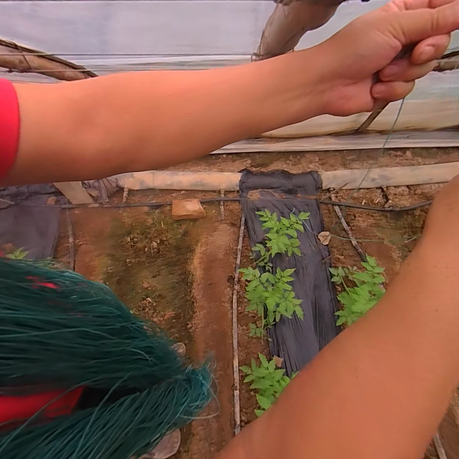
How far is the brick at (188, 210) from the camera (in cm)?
138.8
